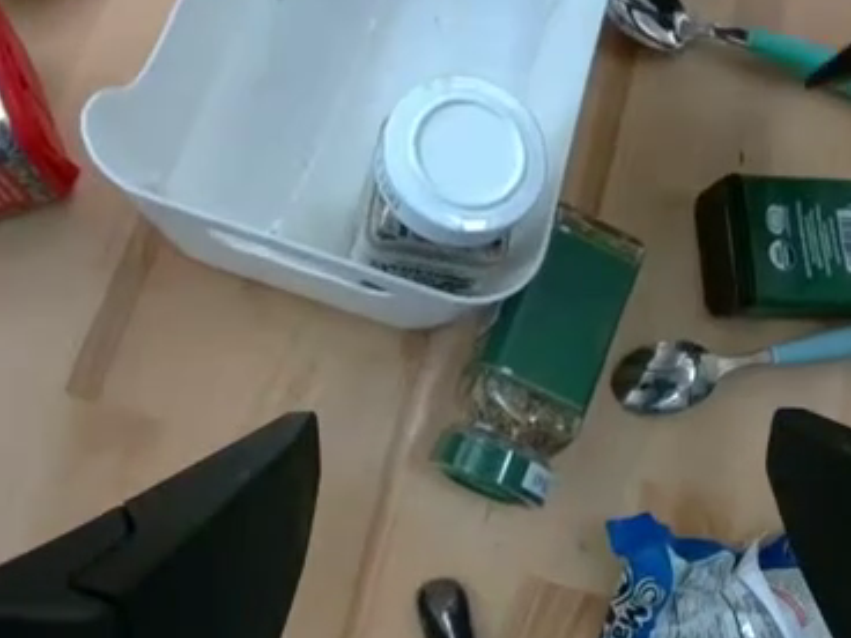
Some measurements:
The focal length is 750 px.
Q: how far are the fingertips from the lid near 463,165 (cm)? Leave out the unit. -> 10.3
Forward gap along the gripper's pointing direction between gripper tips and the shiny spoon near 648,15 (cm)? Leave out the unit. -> 27.4
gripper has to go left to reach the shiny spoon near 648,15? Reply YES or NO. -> NO.
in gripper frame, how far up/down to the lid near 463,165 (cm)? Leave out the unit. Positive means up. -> 2.4
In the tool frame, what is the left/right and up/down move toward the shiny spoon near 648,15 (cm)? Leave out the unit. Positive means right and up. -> (6.7, 6.6)
